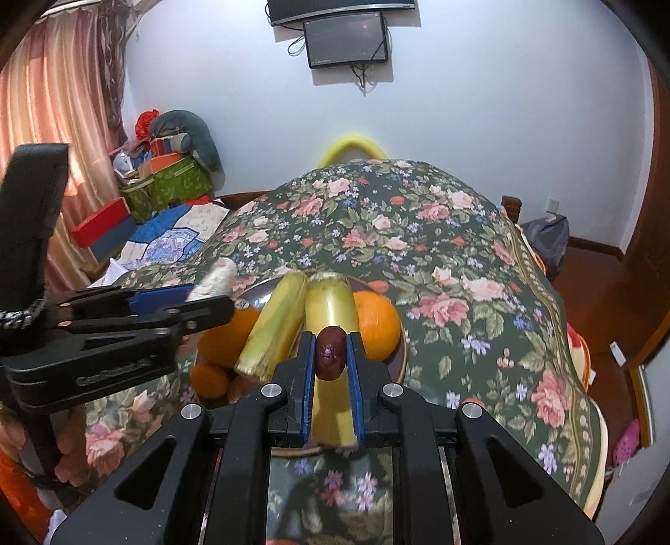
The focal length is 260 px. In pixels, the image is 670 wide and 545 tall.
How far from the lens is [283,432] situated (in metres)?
0.06

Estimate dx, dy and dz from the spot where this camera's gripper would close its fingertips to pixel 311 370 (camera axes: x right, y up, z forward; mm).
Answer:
(-7, 4, -42)

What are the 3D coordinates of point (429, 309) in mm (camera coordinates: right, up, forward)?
(104, -31, 249)

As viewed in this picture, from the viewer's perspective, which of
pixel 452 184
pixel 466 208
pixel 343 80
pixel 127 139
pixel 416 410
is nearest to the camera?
pixel 416 410

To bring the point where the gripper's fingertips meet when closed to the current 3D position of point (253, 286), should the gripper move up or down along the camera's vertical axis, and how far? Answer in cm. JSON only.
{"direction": "up", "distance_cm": 2.7}

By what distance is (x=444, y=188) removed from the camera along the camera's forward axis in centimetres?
48.4

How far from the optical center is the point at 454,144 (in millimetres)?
1097

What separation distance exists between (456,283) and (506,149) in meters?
1.27

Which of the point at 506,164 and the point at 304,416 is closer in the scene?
the point at 304,416

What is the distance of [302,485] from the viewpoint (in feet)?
0.44

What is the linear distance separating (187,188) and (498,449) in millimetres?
1716

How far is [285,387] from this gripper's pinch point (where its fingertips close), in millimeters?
53

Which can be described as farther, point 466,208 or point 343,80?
point 343,80

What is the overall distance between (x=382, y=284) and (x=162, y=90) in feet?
6.57

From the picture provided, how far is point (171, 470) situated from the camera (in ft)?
0.13

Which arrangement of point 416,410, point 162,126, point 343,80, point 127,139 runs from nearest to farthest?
point 416,410, point 343,80, point 162,126, point 127,139

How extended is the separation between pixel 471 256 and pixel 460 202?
0.18 metres

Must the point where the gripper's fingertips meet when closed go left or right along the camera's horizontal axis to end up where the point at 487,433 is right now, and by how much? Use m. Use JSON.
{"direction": "right", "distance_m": 0.042}

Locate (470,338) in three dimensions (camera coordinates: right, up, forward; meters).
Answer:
(0.132, -0.056, 0.210)

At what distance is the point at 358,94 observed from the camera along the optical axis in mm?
1063

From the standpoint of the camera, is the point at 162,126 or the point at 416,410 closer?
the point at 416,410

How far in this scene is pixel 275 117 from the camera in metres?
1.23

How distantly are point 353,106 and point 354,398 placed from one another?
138.6 centimetres

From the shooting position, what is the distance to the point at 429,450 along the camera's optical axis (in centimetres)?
4.9

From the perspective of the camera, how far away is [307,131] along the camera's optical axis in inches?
49.39

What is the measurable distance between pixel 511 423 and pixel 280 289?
0.763 ft

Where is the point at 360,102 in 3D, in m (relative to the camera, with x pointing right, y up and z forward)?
(0.166, 0.888, 1.089)
